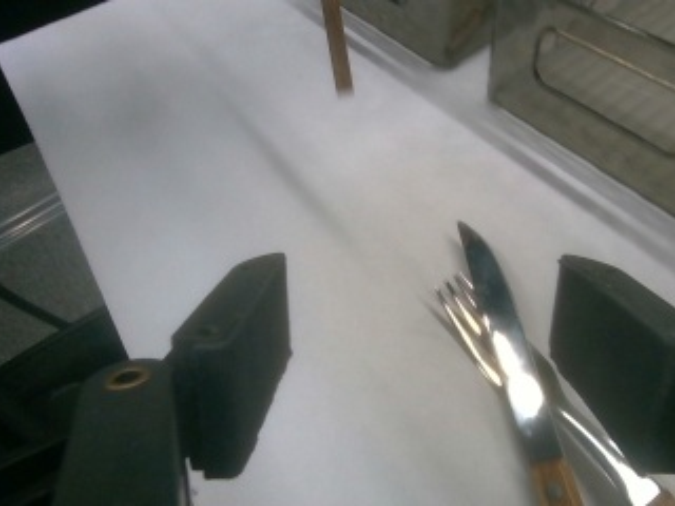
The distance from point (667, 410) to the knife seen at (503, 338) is 117 millimeters.
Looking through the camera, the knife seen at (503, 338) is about 180 millimeters away.
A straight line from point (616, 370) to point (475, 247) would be 128 millimeters long.
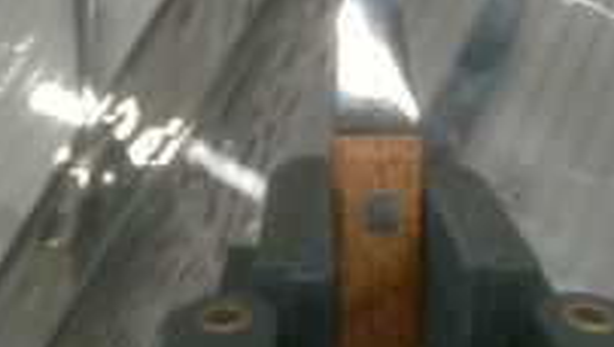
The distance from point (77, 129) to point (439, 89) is 135 millimeters.
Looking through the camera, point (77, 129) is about 249 millimeters away.
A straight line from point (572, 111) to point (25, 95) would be 204 millimeters long.
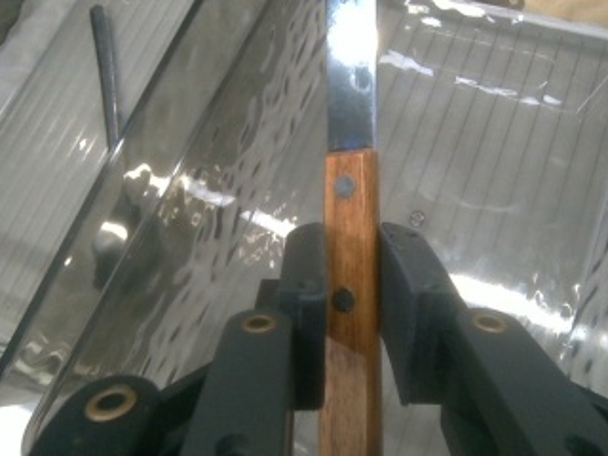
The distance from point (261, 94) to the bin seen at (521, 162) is 126 millimeters.
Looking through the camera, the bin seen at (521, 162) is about 194 millimeters away.
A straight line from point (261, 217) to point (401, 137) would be 81 millimeters long.
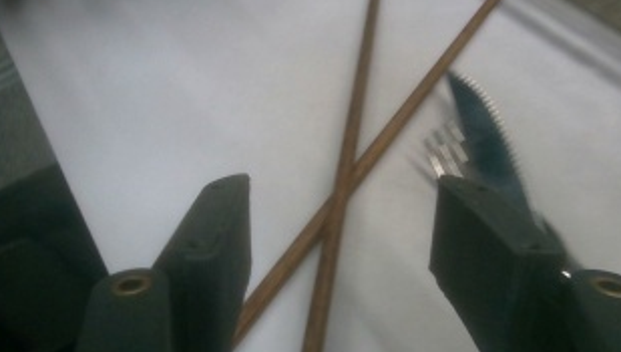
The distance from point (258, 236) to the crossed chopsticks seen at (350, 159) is 49 millimeters.
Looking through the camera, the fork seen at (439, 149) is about 182 millimeters away.
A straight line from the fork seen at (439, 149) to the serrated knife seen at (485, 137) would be 20 millimeters long.
